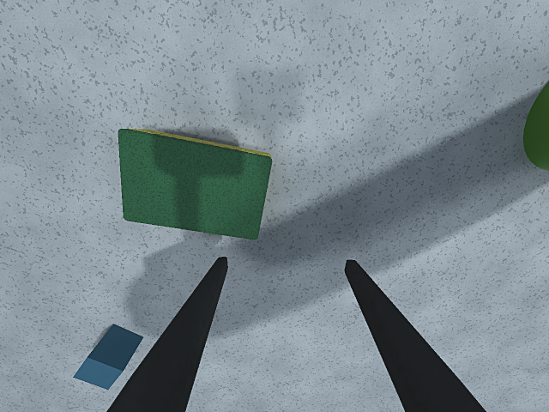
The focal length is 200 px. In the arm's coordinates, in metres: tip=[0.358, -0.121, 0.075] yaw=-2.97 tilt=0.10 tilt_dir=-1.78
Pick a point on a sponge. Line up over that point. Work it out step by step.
Sponge: at (192, 183)
Going straight down, the gripper lands at: (280, 224)
Offset right in the picture ≈ -0.063 m
Offset up in the picture ≈ 0.044 m
Picture right, in the arm's axes = (cos(yaw), sin(yaw)) = (cos(-2.97), sin(-2.97)) = (-0.985, -0.171)
Picture up, in the arm's axes = (-sin(yaw), cos(yaw)) = (0.171, -0.985)
Move = offset right × picture right + offset up × picture up = -0.063 × (-0.985, -0.171) + 0.044 × (0.171, -0.985) = (0.070, -0.033) m
Goal = tip + move = (0.358, -0.121) + (0.070, -0.033) = (0.428, -0.154) m
Distance to move = √(0.070² + (-0.033)²) = 0.077 m
Already lined up (within 0.02 m)? 0.077 ≥ 0.02, so no
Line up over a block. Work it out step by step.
Block: at (109, 357)
Going straight down, the gripper lands at: (280, 224)
Offset right in the picture ≈ -0.161 m
Offset up in the picture ≈ -0.125 m
Picture right, in the arm's axes = (cos(yaw), sin(yaw)) = (cos(-2.97), sin(-2.97)) = (-0.985, -0.171)
Picture up, in the arm's axes = (-sin(yaw), cos(yaw)) = (0.171, -0.985)
Move = offset right × picture right + offset up × picture up = -0.161 × (-0.985, -0.171) + (-0.125) × (0.171, -0.985) = (0.137, 0.151) m
Goal = tip + move = (0.358, -0.121) + (0.137, 0.151) = (0.495, 0.030) m
Distance to move = √(0.137² + 0.151²) = 0.204 m
Already lined up (within 0.02 m)? 0.204 ≥ 0.02, so no
